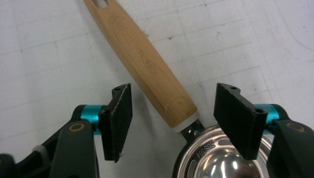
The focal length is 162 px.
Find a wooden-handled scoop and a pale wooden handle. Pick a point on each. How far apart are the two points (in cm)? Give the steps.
Wooden-handled scoop: at (156, 74), depth ≈ 9.8 cm
Pale wooden handle: at (143, 63), depth ≈ 9.9 cm
Offset in the image plane ≈ 1.0 cm
Depth offset = 9.9 - 9.8 = 0.1 cm
Straight-line distance = √(offset in the image plane² + depth offset²) = √(1.0² + 0.1²) = 1.0 cm
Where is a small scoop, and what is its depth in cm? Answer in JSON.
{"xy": [174, 111], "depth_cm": 9.4}
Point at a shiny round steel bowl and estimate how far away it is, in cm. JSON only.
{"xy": [217, 159], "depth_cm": 9.7}
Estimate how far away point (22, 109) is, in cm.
11.0
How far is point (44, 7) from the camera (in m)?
0.12
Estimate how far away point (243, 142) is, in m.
0.07
